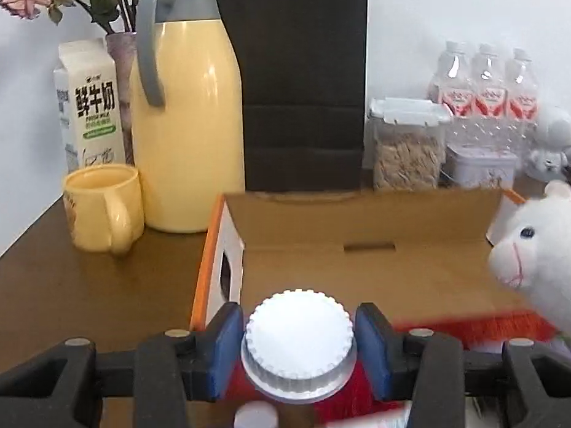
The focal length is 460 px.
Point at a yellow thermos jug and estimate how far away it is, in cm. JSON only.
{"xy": [187, 134], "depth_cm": 49.8}
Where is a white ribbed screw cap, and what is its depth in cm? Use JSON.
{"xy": [297, 328], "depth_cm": 13.9}
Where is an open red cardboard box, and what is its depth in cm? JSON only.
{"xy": [366, 256], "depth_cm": 48.9}
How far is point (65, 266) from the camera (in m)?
0.456
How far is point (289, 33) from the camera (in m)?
0.598
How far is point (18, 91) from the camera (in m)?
0.709
